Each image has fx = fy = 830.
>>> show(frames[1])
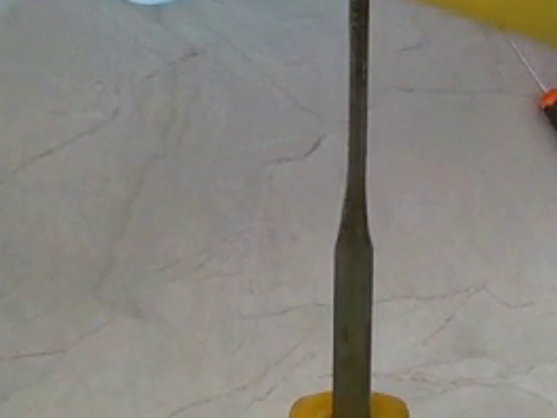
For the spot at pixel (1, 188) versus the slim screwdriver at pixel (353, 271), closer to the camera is the slim screwdriver at pixel (353, 271).
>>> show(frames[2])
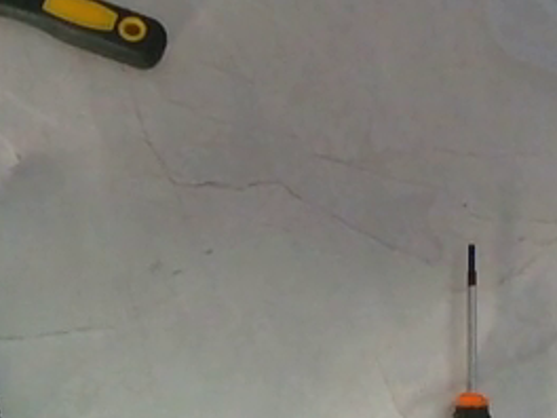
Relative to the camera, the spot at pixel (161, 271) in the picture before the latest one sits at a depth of 10.2 inches.
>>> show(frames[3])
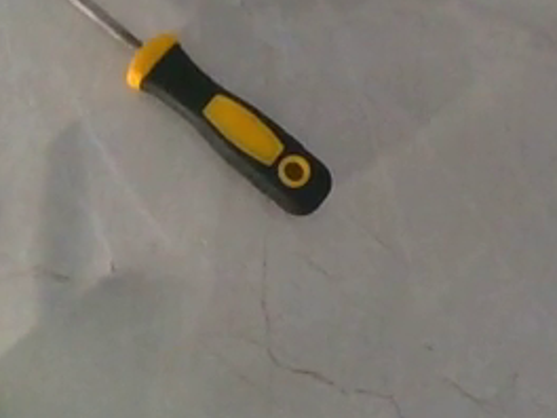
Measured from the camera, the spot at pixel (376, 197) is 9.1 inches away.
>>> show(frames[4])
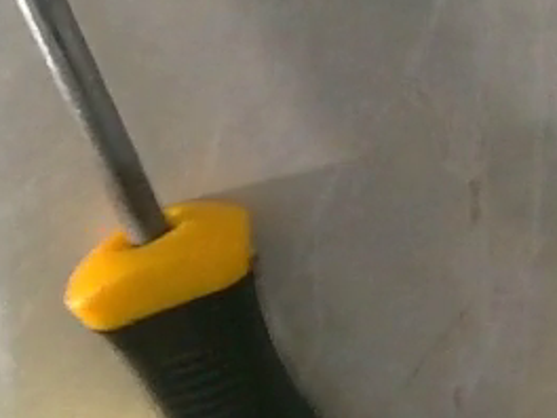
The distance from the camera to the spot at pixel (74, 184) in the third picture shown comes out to 8.6 inches.
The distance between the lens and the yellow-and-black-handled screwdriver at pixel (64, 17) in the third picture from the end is 10.2 inches.
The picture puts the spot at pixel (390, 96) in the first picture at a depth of 12.6 inches.
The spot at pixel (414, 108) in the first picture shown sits 12.7 inches from the camera.
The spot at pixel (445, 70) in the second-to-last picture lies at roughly 9.4 inches from the camera.
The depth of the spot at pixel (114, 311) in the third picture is 8.5 inches.
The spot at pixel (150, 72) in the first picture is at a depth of 10.7 inches.
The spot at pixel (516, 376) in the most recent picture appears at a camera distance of 3.6 inches.
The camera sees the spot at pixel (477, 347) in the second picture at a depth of 11.1 inches.
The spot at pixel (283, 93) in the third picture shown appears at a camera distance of 9.1 inches.
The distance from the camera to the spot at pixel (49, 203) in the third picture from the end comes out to 10.2 inches.
